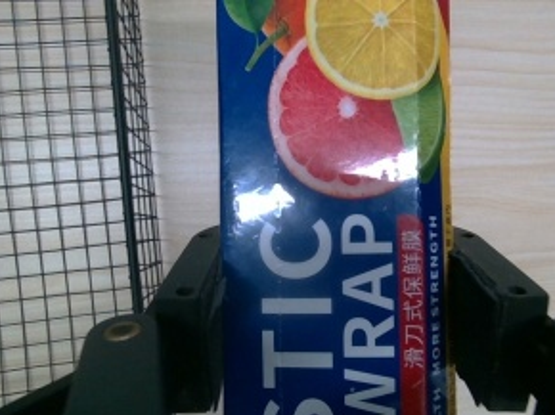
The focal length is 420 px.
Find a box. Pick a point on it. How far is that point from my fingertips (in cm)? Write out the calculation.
Where the fingertips would meet: at (328, 257), depth ≈ 11.4 cm
Box: at (335, 90), depth ≈ 8.4 cm
Forward = object depth - fingertip depth = 8.4 - 11.4 = -3.0 cm
Right of the fingertips ≈ -0.1 cm
Down from the fingertips ≈ -3.5 cm
Straight-line distance = √(forward² + right² + down²) = √((-3.0)² + (-0.1)² + (-3.5)²) = 4.6 cm
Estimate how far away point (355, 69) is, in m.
0.083
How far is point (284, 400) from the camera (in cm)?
8.1
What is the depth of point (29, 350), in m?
0.235
